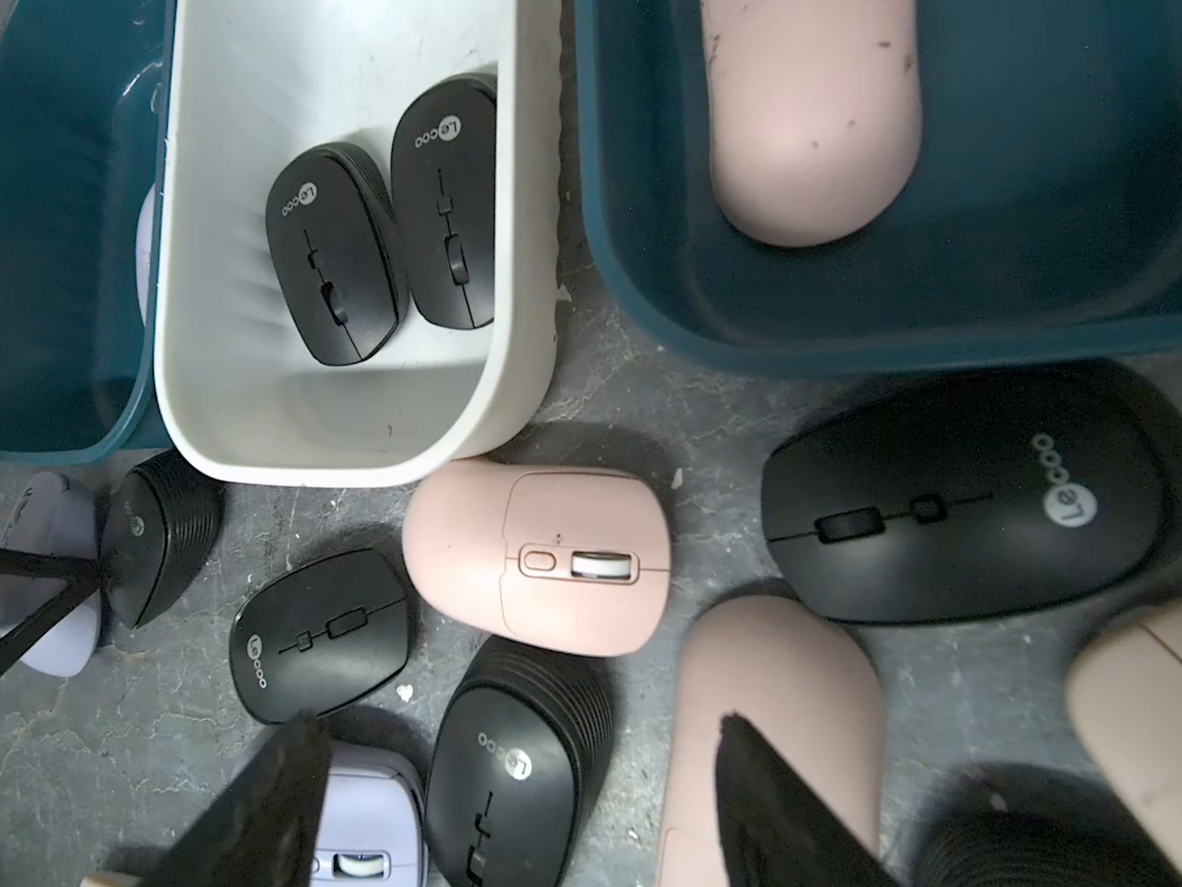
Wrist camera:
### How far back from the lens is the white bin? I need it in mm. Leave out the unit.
280

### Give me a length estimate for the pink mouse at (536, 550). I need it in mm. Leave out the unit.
98

